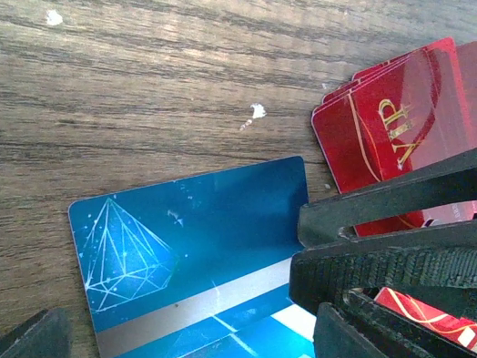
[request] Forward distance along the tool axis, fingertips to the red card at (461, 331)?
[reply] The along-axis distance from the fingertips to the red card at (461, 331) works out to 2.3 in.
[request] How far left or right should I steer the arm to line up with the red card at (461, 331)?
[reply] The side-to-side move that centers the gripper on the red card at (461, 331) is 5.2 in right.
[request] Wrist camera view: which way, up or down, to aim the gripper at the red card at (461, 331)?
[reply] For the jaws to point directly at the red card at (461, 331), the camera frame direction is down.
